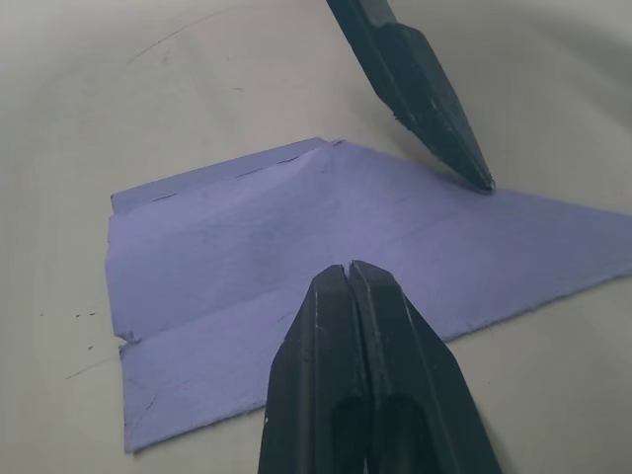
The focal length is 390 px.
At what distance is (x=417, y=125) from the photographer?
0.372ft

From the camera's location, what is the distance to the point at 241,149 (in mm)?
140

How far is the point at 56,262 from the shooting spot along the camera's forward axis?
0.120 m

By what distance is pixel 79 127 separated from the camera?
0.530 ft

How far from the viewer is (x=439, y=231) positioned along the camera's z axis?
111 millimetres

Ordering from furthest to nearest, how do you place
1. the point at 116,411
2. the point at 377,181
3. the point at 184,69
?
the point at 184,69 → the point at 377,181 → the point at 116,411

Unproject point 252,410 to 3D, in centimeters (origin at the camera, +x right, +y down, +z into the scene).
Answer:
(-1.4, 3.9, 8.6)

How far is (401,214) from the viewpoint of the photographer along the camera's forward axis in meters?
0.116

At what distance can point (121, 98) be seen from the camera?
0.172 meters

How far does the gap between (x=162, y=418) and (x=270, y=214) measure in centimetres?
6.2

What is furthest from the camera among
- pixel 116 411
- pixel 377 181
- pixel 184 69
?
pixel 184 69

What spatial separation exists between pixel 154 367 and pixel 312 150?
83 millimetres

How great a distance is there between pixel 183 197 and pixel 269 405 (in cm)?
8.6

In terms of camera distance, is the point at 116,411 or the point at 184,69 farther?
the point at 184,69

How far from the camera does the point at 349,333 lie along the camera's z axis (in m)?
0.068

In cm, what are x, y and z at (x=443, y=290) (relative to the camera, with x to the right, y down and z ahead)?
(3.3, 1.5, 10.1)

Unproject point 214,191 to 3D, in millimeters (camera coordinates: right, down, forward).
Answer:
(-34, -14, 129)

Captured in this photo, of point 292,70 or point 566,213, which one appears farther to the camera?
point 292,70

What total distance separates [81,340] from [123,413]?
0.085ft

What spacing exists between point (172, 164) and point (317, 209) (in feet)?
0.193

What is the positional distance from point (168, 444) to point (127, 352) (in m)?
0.026

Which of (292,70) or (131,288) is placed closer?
(131,288)

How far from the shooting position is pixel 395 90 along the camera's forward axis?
0.363ft
